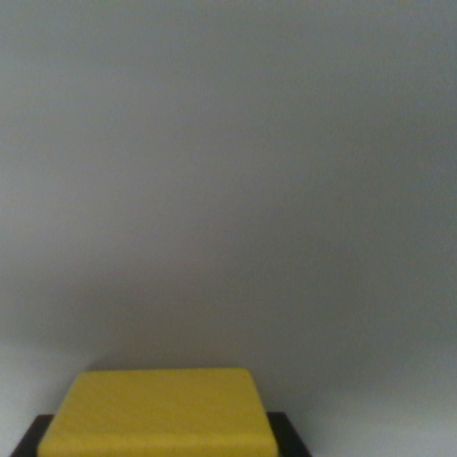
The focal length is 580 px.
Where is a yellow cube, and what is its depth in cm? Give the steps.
Position in the image: (204, 411)
Edge pixels: (58, 412), (264, 412)
Size in the image = 264 − 58 = 206 px
True size ≈ 4.1 cm
Distance from the camera = focal length × true size / size in the image = 580 × 4.1 / 206 = 11.5 cm
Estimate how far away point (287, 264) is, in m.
0.14
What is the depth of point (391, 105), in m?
0.14
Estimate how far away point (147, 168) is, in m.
0.14
